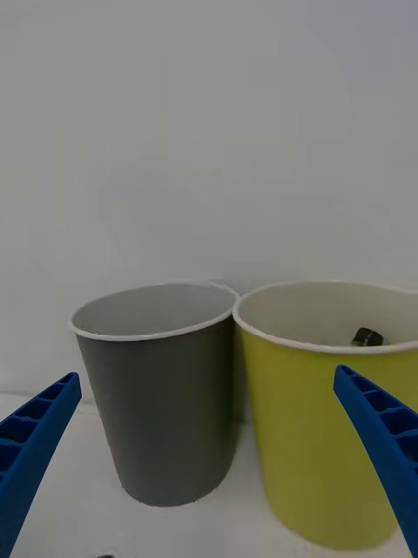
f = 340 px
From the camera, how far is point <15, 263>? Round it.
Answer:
About 0.59 m from the camera.
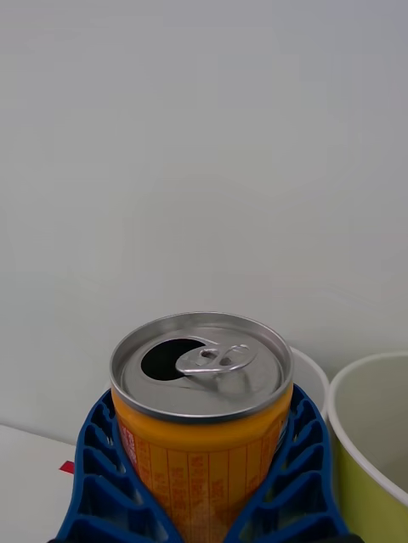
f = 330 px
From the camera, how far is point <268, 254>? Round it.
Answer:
About 0.36 m from the camera.
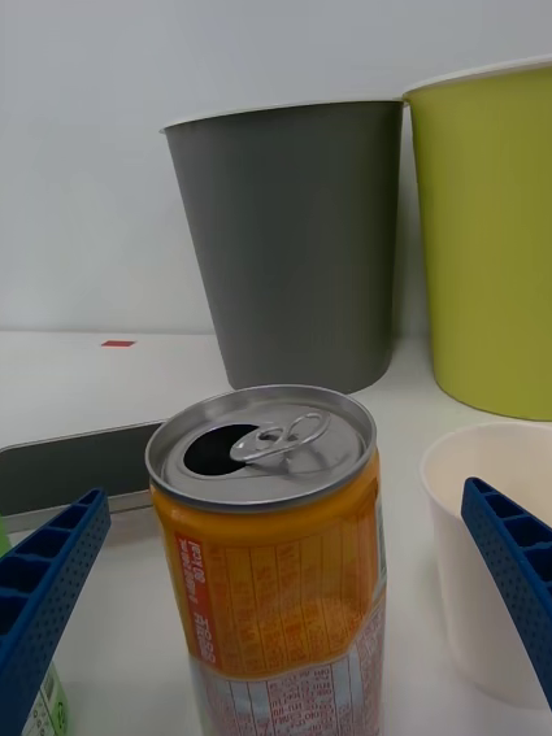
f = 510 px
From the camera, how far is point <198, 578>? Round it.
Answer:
About 0.10 m from the camera.
